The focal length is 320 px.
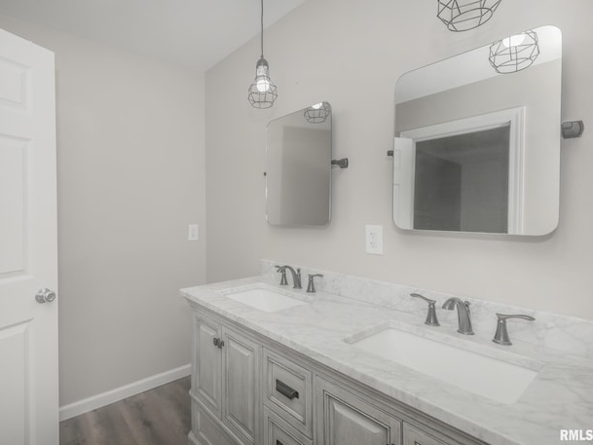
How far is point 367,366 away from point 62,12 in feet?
7.99

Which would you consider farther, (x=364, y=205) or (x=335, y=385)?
(x=364, y=205)

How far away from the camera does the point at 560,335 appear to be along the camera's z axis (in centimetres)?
101

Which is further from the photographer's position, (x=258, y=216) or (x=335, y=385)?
(x=258, y=216)

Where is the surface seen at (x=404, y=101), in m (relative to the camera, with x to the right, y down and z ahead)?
(0.46, -0.51, 1.38)

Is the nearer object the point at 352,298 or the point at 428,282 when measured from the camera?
the point at 428,282

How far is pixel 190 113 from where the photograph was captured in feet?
8.77

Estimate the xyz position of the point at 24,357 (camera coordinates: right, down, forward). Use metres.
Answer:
(-1.27, 0.63, 1.50)

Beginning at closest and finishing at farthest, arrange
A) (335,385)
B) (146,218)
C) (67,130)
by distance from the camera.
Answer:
(335,385) < (67,130) < (146,218)

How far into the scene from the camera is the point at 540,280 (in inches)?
42.2

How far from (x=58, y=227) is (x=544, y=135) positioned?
2531 millimetres

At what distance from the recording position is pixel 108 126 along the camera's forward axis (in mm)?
2246

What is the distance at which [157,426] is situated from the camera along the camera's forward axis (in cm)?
203

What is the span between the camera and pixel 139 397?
92.5 inches

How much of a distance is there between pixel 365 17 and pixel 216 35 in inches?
43.6

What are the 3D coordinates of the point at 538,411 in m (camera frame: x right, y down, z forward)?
(0.52, 0.41, 0.70)

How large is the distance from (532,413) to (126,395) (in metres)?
2.54

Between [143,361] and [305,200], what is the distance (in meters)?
1.80

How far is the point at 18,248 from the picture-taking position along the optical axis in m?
1.48

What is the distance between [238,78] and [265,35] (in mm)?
368

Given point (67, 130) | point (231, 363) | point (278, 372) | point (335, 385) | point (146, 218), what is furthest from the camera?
point (146, 218)

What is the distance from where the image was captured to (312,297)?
163cm

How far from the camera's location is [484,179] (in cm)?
116
